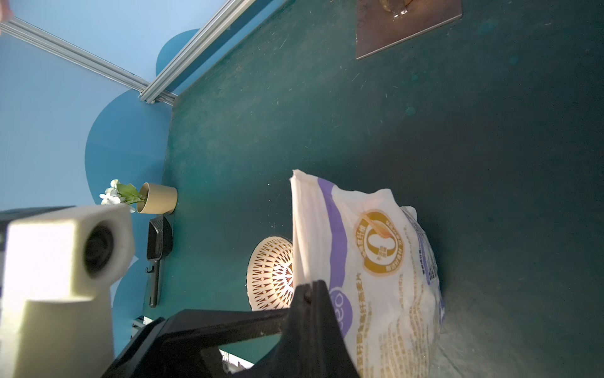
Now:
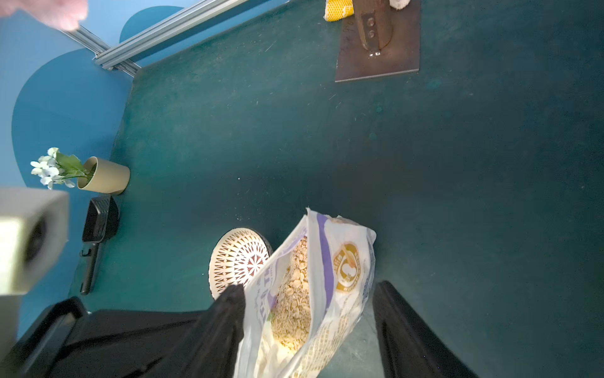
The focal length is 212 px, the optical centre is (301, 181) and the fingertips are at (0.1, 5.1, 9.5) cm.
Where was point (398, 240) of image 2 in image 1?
[463, 235]
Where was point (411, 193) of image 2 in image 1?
[473, 173]
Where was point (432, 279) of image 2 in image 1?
[523, 285]
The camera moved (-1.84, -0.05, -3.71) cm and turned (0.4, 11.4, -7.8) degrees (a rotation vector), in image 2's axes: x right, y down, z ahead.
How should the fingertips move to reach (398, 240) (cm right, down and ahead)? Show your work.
Same point in image 1: (463, 235)
Lens distortion: small
Corrected for the turn = (463, 235) rotated by (-0.4, -11.4, 7.8) degrees = (397, 247)
Parallax in y = 247 - 240 = 7 px, too small to triangulate
Depth by eye ≈ 29.4 cm
Right of the camera ≈ 13.5 cm
Down from the camera ≈ 7.7 cm
Offset = (right, down, depth) - fingertips = (13.5, 7.7, 29.4) - (0.1, 5.1, 9.5) = (13.4, 2.6, 19.9) cm
Between the fingers? no
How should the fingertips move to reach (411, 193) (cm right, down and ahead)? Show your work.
Same point in image 1: (473, 173)
Lens distortion: small
Corrected for the turn = (473, 173) rotated by (-0.4, -11.4, 7.8) degrees = (412, 193)
Parallax in x = 412 - 411 = 1 px, too small to triangulate
Depth by eye ≈ 30.4 cm
Right of the camera = (x - centre x) * depth / focal length = (411 - 301) * 30.4 / 212 = 15.8 cm
Down from the camera = (y - centre y) * depth / focal length = (193 - 181) * 30.4 / 212 = 1.7 cm
Offset = (right, down, depth) - fingertips = (15.8, 1.7, 30.4) - (0.1, 5.1, 9.5) = (15.7, -3.4, 20.9) cm
Between the fingers? no
